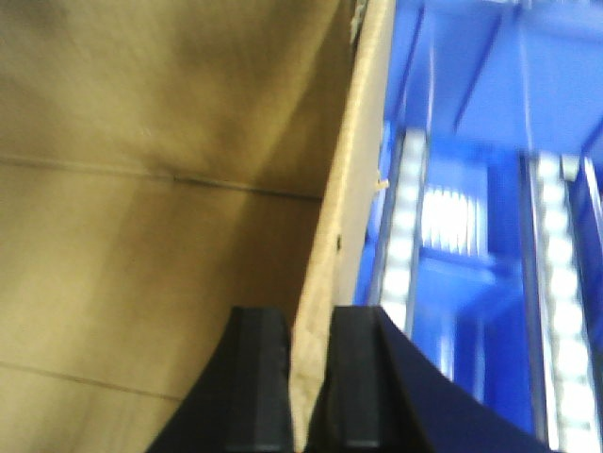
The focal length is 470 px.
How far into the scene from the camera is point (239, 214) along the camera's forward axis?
33.8cm

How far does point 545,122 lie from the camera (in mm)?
487

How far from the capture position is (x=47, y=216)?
34.1cm

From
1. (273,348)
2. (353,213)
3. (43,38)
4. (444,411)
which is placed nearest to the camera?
(444,411)

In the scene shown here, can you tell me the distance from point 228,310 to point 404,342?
22.3cm

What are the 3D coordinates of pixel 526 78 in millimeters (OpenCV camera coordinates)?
(210, -124, 438)

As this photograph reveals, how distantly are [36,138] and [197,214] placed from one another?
129 millimetres

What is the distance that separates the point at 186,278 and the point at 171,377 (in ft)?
0.206

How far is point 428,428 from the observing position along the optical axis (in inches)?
2.60

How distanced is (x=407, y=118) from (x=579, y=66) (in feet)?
0.569

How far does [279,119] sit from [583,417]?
1.073 ft

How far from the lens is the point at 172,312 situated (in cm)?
30.4

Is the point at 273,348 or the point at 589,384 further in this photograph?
the point at 589,384

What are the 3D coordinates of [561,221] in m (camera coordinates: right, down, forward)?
(0.273, 0.011, 0.493)

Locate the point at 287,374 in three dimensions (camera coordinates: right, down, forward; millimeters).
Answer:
(-3, 31, 89)

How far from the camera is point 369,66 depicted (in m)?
0.143

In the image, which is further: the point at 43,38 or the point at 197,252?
the point at 197,252

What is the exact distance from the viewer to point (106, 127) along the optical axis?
1.044 ft

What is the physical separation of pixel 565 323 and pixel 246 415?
42.4 centimetres

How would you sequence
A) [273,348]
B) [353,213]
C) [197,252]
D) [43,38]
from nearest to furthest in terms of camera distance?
[273,348] < [353,213] < [43,38] < [197,252]

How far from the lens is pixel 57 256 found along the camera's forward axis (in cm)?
32.6

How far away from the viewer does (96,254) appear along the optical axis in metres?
0.326

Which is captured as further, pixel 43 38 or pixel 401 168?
pixel 401 168
